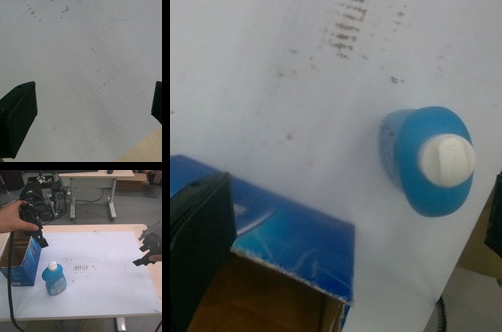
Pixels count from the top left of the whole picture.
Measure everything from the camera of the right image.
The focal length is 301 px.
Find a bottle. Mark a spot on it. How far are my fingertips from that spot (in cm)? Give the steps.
Where the fingertips would meet: pixel (356, 186), depth: about 11.4 cm
Bottle: pixel (429, 161), depth: about 18.3 cm
Forward = object depth - fingertip depth = 18.3 - 11.4 = 6.9 cm
Right of the fingertips: about 5.0 cm
Down from the fingertips: about -1.1 cm
Distance = sqrt(forward^2 + right^2 + down^2) = sqrt(6.9^2 + 5.0^2 + (-1.1)^2) = 8.6 cm
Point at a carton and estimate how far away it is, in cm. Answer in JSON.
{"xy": [266, 234], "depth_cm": 26.6}
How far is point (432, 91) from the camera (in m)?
0.360
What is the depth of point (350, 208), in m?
0.385
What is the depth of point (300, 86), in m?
0.369
